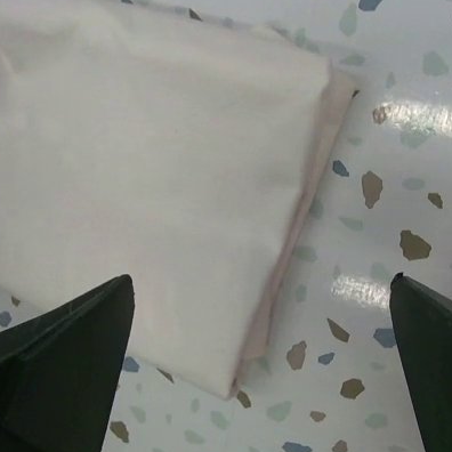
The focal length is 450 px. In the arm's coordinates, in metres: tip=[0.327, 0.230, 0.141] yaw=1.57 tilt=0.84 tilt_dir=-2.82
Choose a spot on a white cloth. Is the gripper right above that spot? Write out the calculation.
White cloth: at (147, 144)
Going straight down, the gripper lands at: (334, 246)
Offset right in the image ≈ -0.113 m
Offset up in the image ≈ 0.062 m
Image right, in the arm's axes = (cos(yaw), sin(yaw)) = (cos(1.57), sin(1.57)) = (0.001, 1.000)
Image up, in the arm's axes = (-sin(yaw), cos(yaw)) = (-1.000, 0.001)
Move = offset right × image right + offset up × image up = -0.113 × (0.001, 1.000) + 0.062 × (-1.000, 0.001) = (-0.062, -0.113) m
Target = tip + move = (0.327, 0.230) + (-0.062, -0.113) = (0.265, 0.117) m
Length of the move = √((-0.062)² + (-0.113)²) = 0.129 m
Lined up (within 0.02 m)? 0.129 ≥ 0.02, so no
